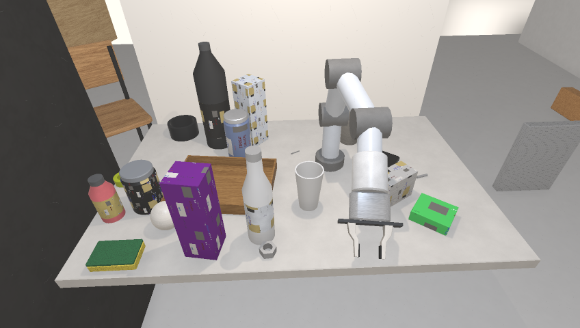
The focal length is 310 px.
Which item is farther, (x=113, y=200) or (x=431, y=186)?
(x=431, y=186)

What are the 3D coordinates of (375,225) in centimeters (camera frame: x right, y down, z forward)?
(15.4, 11.0, 56.1)

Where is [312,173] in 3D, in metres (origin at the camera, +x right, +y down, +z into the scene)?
(0.054, 0.022, 0.752)

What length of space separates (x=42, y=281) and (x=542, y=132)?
2340 millimetres

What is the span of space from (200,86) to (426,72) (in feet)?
2.556

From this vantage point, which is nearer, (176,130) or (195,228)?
(195,228)

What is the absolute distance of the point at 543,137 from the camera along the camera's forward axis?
1.788 metres

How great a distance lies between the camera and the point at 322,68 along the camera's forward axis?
1086mm

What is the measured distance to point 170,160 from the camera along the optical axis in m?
0.935

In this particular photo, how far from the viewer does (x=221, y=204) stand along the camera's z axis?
0.739 meters

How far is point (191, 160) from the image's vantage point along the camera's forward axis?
0.906 m

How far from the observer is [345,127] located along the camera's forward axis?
0.944 m

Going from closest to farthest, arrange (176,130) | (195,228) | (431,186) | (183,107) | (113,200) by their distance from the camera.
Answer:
(195,228), (113,200), (431,186), (176,130), (183,107)

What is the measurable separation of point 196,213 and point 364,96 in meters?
0.397

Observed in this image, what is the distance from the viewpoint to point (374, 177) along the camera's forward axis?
1.827ft

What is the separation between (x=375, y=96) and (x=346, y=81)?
0.553 meters

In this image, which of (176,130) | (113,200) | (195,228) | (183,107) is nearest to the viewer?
(195,228)

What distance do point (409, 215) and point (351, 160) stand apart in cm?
24.7

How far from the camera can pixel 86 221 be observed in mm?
1020

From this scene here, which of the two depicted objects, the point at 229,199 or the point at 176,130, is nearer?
the point at 229,199

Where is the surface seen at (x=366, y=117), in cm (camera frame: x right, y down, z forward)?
(14.5, -8.9, 59.4)

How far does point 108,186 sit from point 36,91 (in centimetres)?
38.0

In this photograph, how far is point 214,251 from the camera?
2.079 ft
